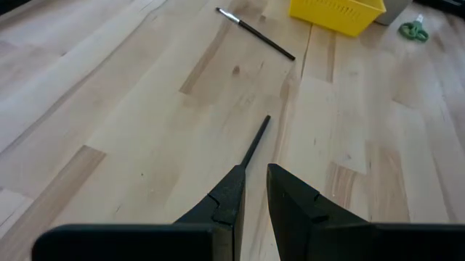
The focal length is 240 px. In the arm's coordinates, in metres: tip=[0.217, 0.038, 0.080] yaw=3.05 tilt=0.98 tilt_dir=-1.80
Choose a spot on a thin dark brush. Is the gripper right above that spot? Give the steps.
Thin dark brush: pixel (254, 141)
Going straight down, the gripper lands at: (225, 224)
Gap right in the image ≈ 0.028 m
Gap up in the image ≈ 0.081 m
Image right, in the arm's axes = (cos(yaw), sin(yaw)) = (cos(3.05), sin(3.05)) = (-0.996, 0.091)
Image up, in the arm's axes = (-sin(yaw), cos(yaw)) = (-0.091, -0.996)
Move = gap right × image right + gap up × image up = 0.028 × (-0.996, 0.091) + 0.081 × (-0.091, -0.996) = (-0.035, -0.078) m
Target = tip + move = (0.217, 0.038) + (-0.035, -0.078) = (0.182, -0.040) m
Distance to move = √((-0.035)² + (-0.078)²) = 0.085 m
Lined up (within 0.02 m)? 0.085 ≥ 0.02, so no
